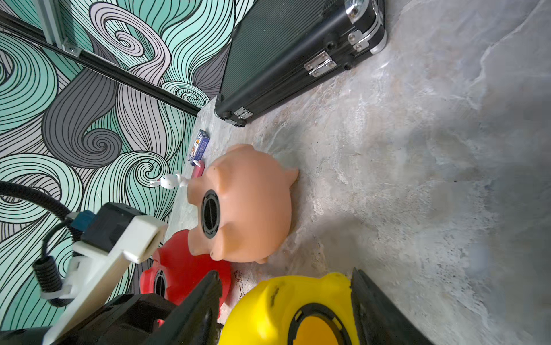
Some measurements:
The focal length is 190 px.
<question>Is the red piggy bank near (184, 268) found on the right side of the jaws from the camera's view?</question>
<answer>no</answer>
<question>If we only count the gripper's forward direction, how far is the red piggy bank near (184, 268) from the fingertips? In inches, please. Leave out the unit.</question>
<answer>4.0</answer>
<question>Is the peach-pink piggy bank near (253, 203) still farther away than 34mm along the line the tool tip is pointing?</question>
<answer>yes</answer>
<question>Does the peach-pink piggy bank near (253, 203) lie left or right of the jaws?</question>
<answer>left</answer>
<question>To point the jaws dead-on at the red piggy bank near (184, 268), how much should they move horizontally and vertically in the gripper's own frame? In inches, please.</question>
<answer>left by 4.8, then down by 4.9</answer>
